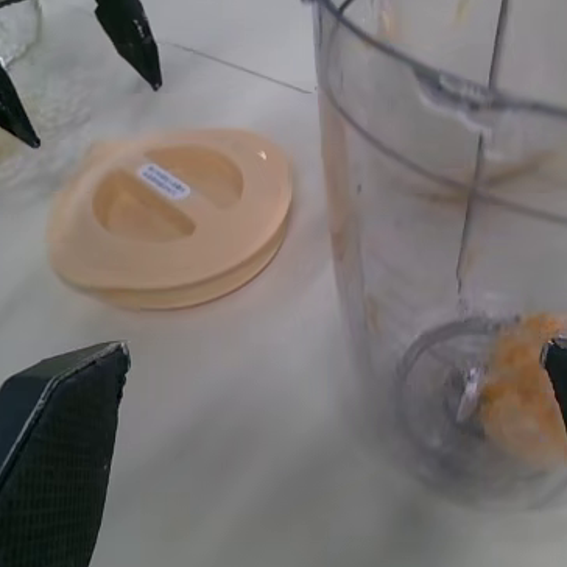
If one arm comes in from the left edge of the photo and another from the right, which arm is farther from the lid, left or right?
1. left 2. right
2
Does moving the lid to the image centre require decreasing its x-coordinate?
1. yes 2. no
2
